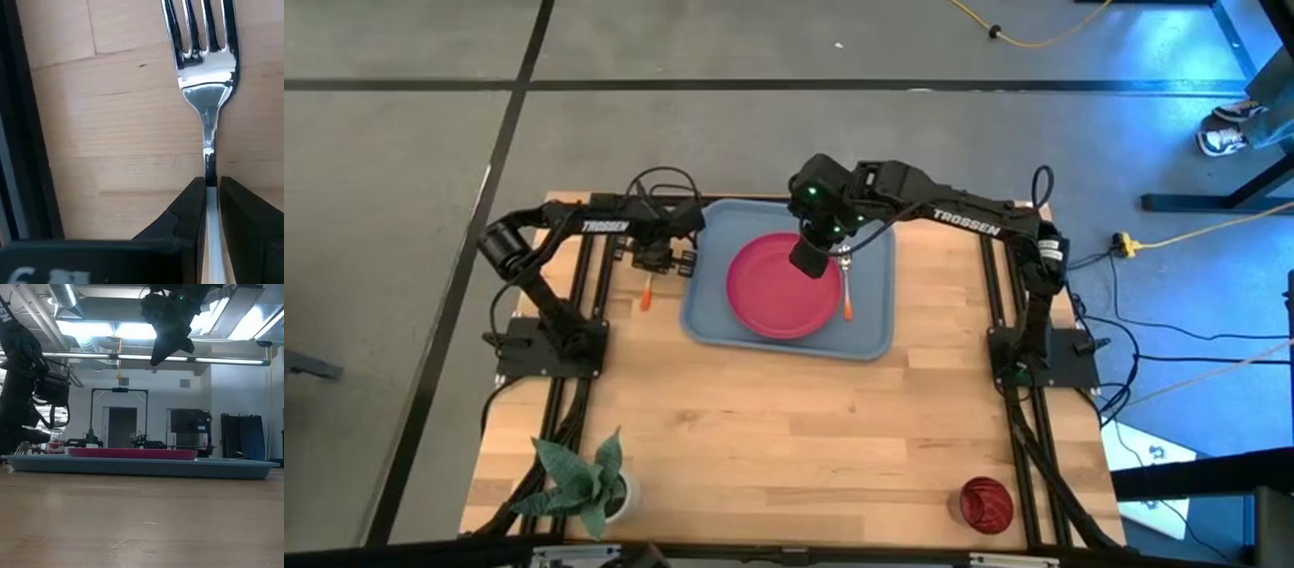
Operator: Range to point (151, 180) in cm?
Robot: Estimated at 11.3 centimetres.
Operator: How far does point (72, 46) lie from the point of view of this shot in cm?
Robot: 11.9 centimetres, roughly.
Operator: Which has more distance from the camera: point (265, 173) or point (19, 110)?
Robot: Point (19, 110), it's more distant.
Operator: How far does point (100, 222) lie from the point of view of this shot in cm?
Robot: I'd say 13.1 centimetres.
Operator: Let me know the depth of point (84, 217). I need it in cm.
Robot: The depth is 13.5 centimetres.
Operator: Please tell me the depth of point (159, 13) as seen from the camera. I need it in cm.
Robot: Approximately 10.1 centimetres.
Operator: how far is point (159, 13) from point (265, 173) in real life
I need it in cm.
Robot: roughly 7.5 centimetres
